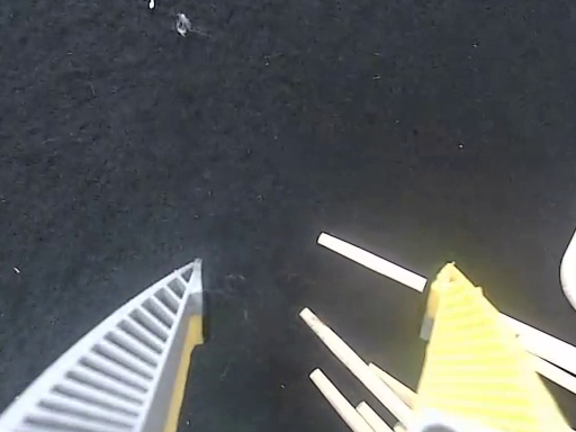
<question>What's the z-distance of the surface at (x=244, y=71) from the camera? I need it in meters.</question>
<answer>0.218</answer>
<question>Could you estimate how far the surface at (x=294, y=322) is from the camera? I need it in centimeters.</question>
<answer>19.5</answer>
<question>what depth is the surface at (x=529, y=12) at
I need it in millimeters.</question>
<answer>266</answer>
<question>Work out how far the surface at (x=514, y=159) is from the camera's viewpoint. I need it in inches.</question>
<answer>9.4</answer>
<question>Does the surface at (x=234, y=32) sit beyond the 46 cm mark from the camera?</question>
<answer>no</answer>
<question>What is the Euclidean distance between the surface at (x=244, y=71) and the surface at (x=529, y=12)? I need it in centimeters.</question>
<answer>15.5</answer>
